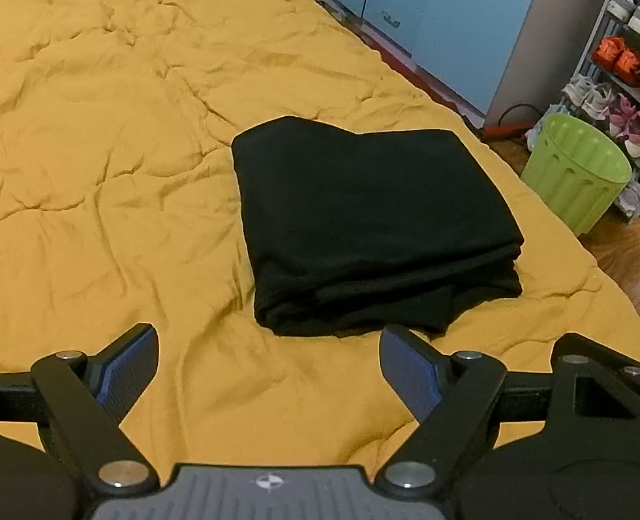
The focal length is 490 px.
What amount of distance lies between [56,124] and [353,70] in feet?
1.250

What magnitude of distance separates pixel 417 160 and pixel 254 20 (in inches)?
18.00

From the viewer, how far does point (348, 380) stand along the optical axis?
0.299 m

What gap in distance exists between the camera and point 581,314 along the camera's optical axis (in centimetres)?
38.0

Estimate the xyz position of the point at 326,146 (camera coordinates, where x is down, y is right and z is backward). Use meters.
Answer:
(-0.102, 0.007, -0.430)

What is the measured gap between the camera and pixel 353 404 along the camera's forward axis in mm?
285

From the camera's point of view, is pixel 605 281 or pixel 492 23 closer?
pixel 605 281

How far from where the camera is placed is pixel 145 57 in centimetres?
57.2

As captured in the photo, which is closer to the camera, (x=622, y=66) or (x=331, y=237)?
(x=331, y=237)

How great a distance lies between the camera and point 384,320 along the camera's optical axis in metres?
0.335

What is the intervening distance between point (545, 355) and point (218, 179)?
0.321 metres

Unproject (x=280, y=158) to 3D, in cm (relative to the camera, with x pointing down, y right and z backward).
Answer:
(-8.6, -3.3, -40.6)

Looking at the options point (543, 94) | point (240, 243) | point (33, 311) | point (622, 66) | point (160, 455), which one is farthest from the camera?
point (543, 94)

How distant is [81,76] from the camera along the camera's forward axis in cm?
50.6

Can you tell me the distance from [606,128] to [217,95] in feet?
4.653

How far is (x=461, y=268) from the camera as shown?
13.94 inches

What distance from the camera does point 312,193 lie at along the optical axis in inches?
15.01

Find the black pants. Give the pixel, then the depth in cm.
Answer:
[366, 225], 36.2 cm

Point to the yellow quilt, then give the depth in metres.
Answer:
[4,94], 0.458 metres
